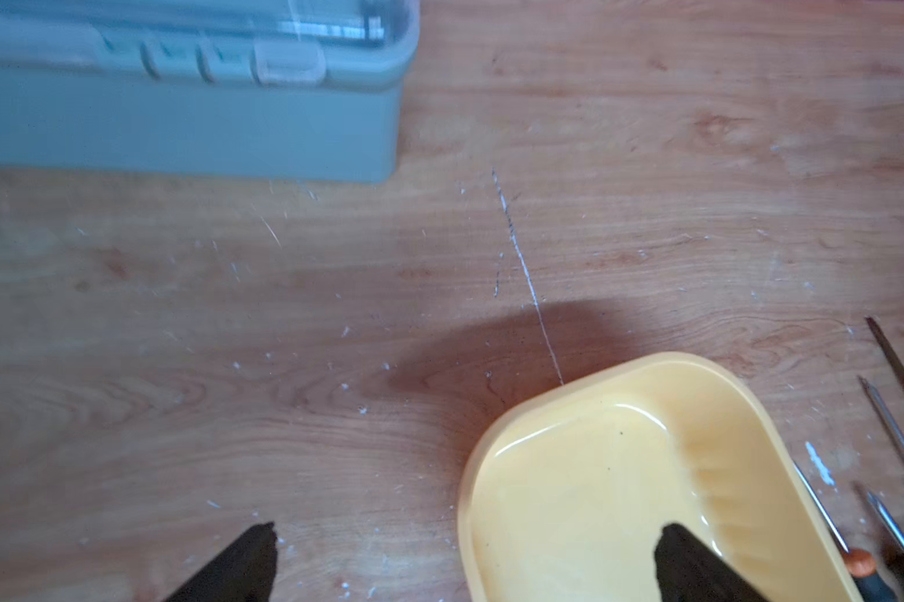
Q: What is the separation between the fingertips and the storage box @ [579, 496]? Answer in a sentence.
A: The storage box @ [579, 496] is 161 mm away.
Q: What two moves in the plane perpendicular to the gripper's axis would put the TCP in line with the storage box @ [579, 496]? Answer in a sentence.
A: Shift 72 mm right and 102 mm down.
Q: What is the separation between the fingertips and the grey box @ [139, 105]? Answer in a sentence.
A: The grey box @ [139, 105] is 236 mm away.
